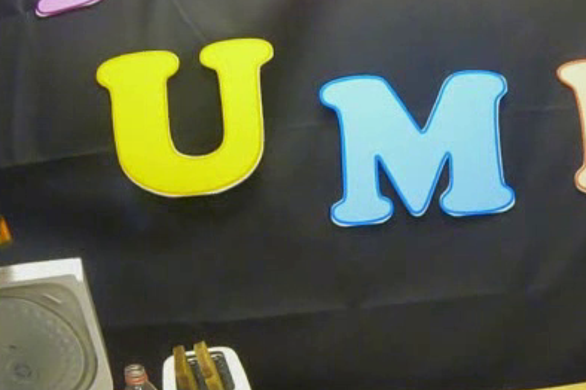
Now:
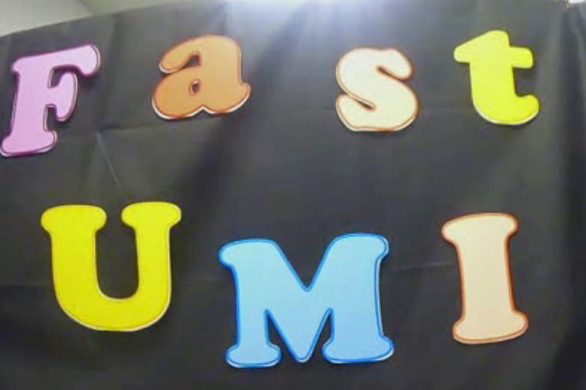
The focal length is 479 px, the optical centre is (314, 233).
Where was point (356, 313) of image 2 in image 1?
[475, 157]
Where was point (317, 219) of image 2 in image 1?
[428, 55]
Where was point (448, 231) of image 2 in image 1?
[565, 74]
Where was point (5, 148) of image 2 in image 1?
[42, 8]
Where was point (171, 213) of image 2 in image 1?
[261, 50]
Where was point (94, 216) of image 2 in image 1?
[164, 62]
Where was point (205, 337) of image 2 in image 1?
[306, 191]
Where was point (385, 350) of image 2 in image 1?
[506, 200]
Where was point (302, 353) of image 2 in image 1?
[418, 205]
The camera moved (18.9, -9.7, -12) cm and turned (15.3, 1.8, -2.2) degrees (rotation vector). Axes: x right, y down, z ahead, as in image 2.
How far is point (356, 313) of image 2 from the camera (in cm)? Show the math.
Match in image 1: (475, 157)
Lens distortion: too large to triangulate
Depth by eye ≈ 98.4 cm
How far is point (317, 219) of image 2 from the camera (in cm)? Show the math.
Match in image 1: (428, 55)
Lens distortion: too large to triangulate
Depth by eye ≈ 100.1 cm
